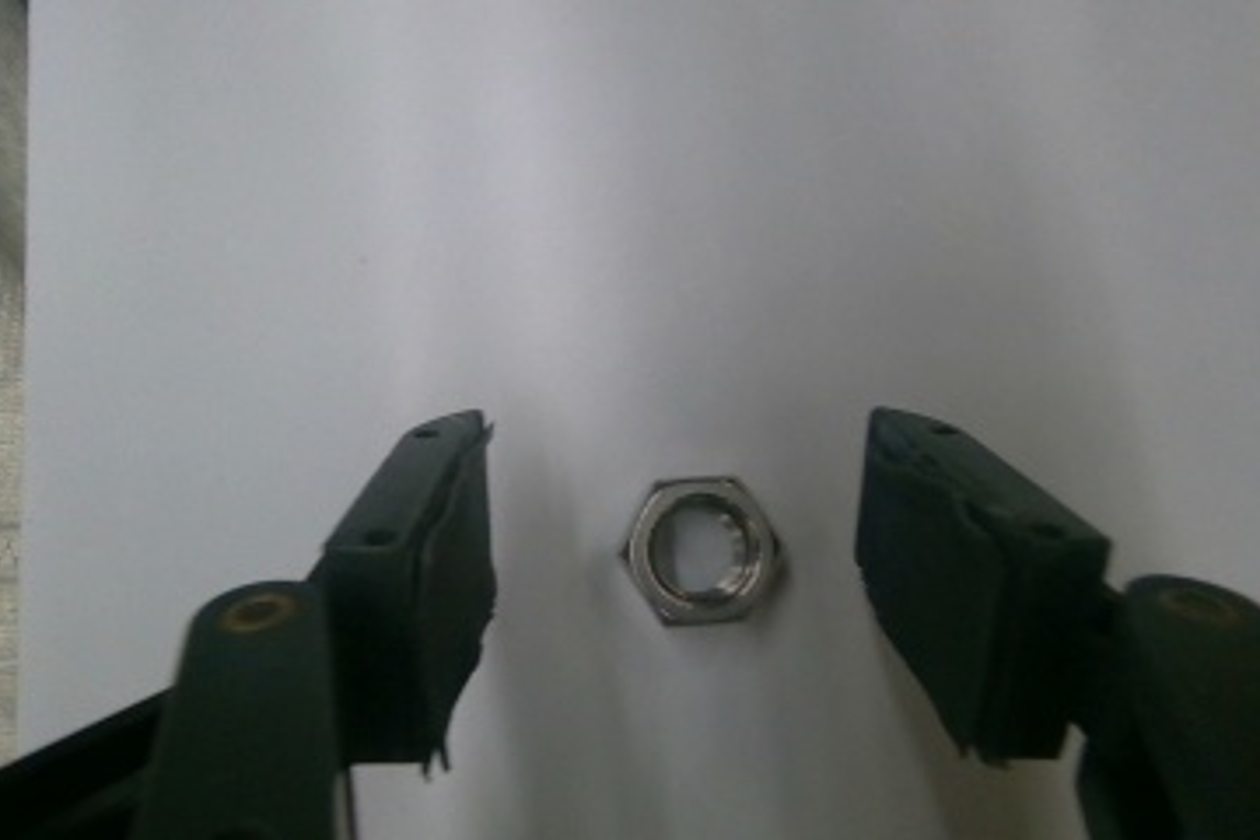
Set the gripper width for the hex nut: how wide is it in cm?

2.2 centimeters

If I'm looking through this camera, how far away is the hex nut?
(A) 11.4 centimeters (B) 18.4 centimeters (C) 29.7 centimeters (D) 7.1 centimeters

(A)

